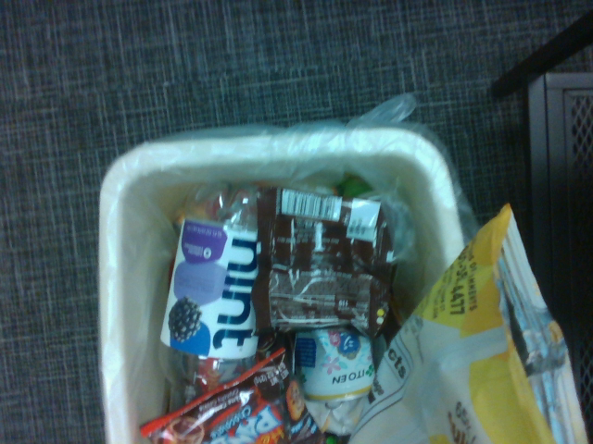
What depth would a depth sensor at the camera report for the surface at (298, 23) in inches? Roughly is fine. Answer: 14
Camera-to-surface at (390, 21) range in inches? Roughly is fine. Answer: 14
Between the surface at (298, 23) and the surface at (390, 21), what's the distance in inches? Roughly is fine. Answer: 2
